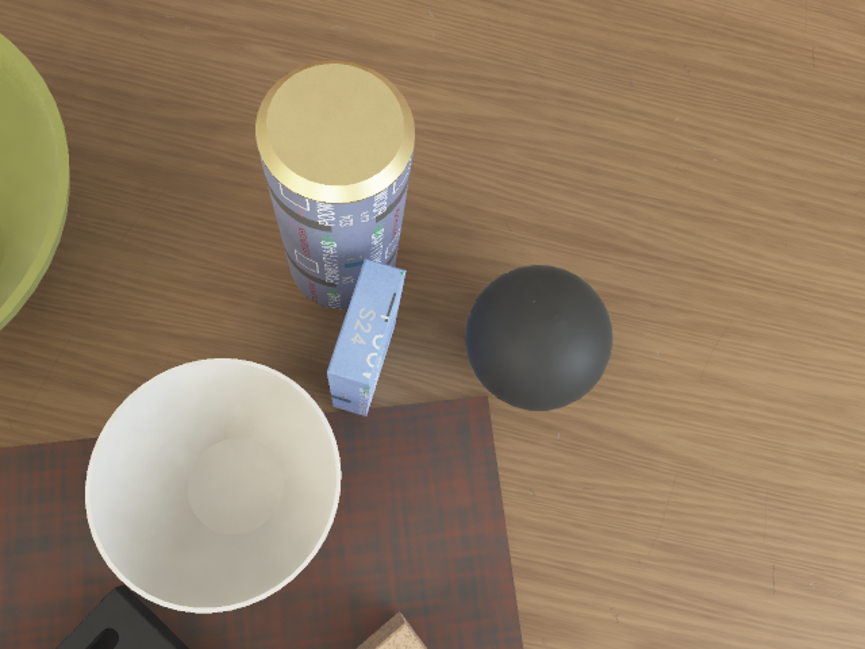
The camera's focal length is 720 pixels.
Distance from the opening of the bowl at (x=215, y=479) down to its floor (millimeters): 50
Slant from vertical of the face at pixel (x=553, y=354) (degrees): 65
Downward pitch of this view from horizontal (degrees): 74
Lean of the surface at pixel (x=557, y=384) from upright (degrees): 39
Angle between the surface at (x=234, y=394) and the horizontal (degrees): 59
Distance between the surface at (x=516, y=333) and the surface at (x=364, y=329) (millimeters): 68
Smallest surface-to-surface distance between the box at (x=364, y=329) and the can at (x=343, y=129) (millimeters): 5
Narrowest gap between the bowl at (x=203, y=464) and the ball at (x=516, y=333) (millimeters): 70
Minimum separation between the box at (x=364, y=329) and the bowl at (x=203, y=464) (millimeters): 8
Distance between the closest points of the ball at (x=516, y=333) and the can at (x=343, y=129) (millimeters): 42
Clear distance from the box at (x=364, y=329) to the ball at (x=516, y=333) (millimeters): 32
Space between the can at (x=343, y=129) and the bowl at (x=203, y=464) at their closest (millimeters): 45
